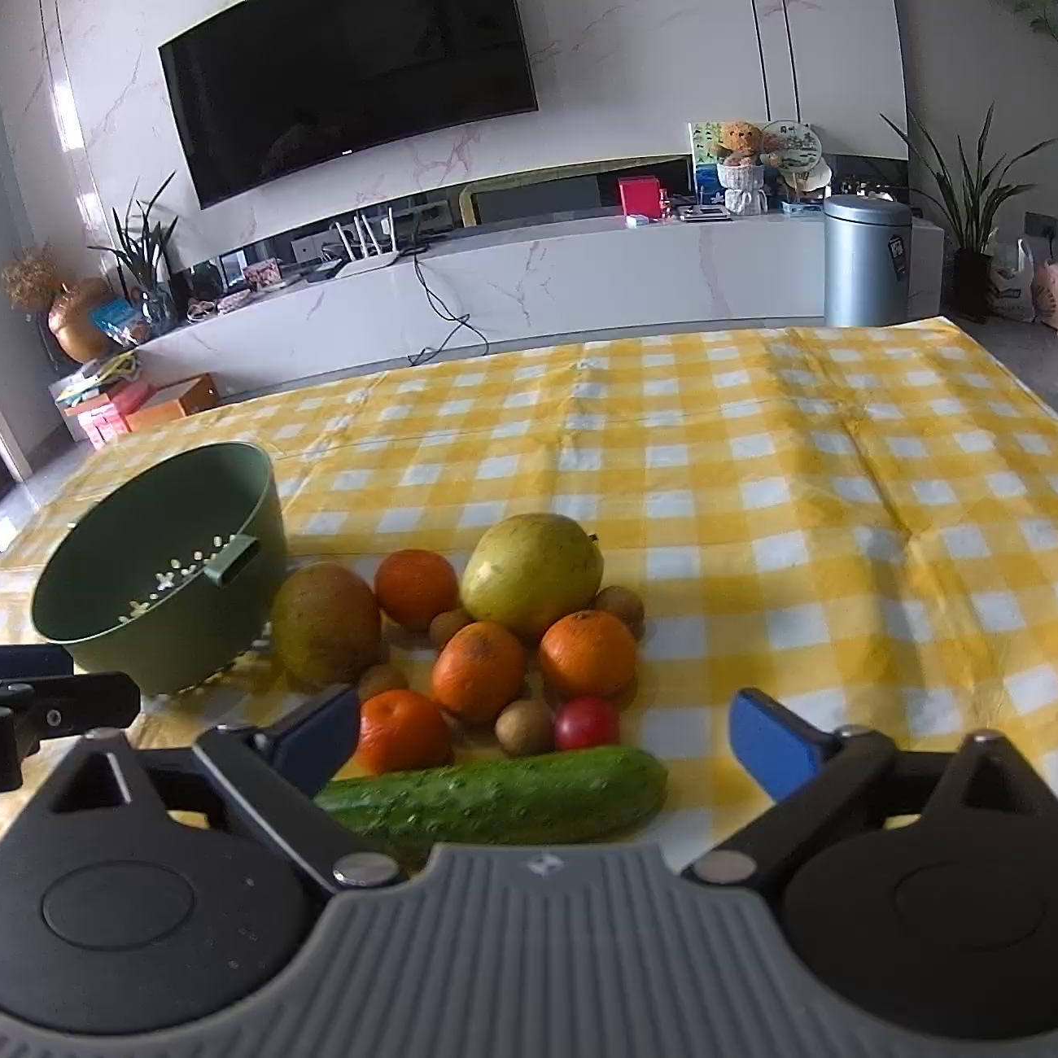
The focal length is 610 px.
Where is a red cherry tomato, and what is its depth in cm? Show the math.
Position in the image: (585, 721)
Edge pixels: (554, 725), (617, 719)
Apparent size = √((617 - 554)² + (725 - 719)²) = 63 px
Actual size ≈ 2.6 cm
Distance from the camera = focal length · actual size / apparent size = 610 · 2.6 / 63 = 25.2 cm
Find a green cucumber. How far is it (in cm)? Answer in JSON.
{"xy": [576, 795], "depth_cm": 21.0}
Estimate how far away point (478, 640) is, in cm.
26.3
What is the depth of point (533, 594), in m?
0.277
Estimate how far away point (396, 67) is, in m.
1.350
